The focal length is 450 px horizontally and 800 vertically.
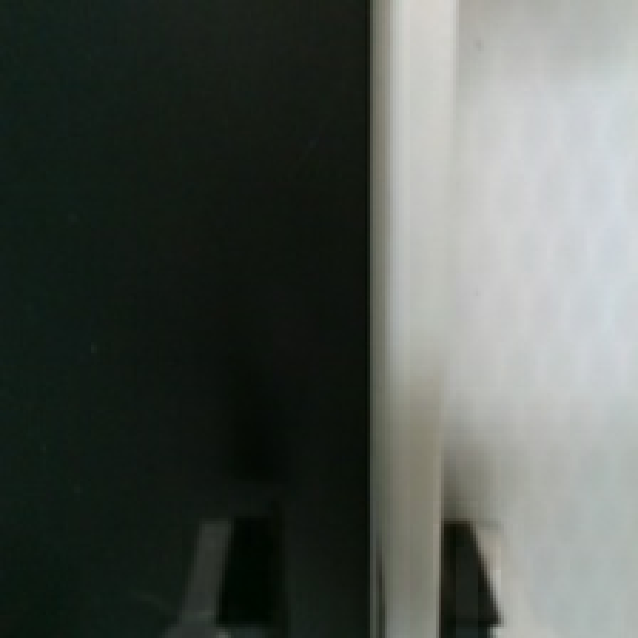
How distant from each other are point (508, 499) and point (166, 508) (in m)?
0.068

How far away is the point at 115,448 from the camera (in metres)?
0.090

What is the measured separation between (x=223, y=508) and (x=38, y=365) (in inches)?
1.54

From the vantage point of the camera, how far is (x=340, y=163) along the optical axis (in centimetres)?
7.9

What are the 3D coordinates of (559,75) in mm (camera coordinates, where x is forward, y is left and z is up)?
(73, -38, 22)

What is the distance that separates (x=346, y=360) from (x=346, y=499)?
1.7cm

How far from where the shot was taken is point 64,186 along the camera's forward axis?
0.268ft

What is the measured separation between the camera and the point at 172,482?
9.1 cm

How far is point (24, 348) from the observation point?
8.8 cm

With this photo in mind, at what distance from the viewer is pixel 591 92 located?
0.240 ft

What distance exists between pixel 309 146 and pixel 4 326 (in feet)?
0.204

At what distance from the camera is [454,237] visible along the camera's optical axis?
0.250ft

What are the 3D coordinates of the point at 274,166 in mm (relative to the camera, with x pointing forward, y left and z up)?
(79, 9, 15)

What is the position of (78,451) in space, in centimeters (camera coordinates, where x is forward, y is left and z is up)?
(9.1, 4.9, -1.6)

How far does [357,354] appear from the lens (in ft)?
0.277

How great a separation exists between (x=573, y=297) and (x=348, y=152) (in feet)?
0.138

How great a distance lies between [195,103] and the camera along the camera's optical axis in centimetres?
7.8
